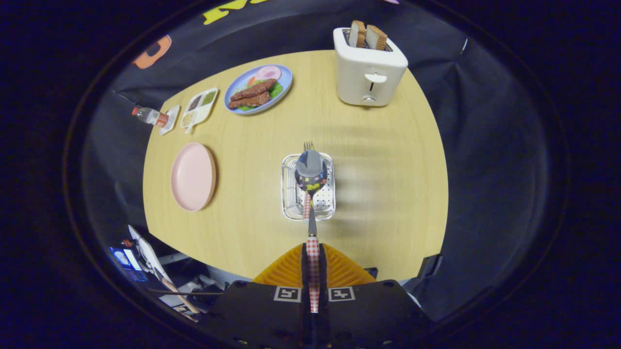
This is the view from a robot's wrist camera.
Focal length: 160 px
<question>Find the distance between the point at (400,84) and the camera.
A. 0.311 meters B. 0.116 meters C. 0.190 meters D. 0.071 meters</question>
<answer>A. 0.311 meters</answer>
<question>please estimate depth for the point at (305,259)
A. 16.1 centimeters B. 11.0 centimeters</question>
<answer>B. 11.0 centimeters</answer>
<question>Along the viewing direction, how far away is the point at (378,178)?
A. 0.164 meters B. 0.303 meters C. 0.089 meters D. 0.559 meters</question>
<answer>B. 0.303 meters</answer>
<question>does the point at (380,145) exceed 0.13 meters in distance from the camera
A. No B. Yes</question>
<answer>B. Yes</answer>
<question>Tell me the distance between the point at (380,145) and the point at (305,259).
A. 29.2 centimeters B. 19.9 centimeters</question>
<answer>A. 29.2 centimeters</answer>
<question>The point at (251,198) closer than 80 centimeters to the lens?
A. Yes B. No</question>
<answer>A. Yes</answer>
